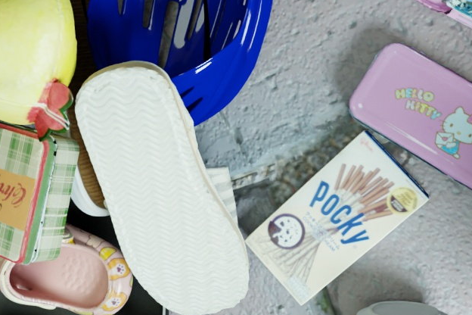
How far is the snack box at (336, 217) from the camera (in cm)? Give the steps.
Endpoints: (273, 276), (398, 163)
Actual size ≈ 15.2 cm
Apparent size = √((398 − 273)² + (276 − 163)²) = 169 px
Focal length ≈ 690 px
Distance from the camera = focal length × actual size / apparent size = 690 × 15.2 / 169 = 62.1 cm
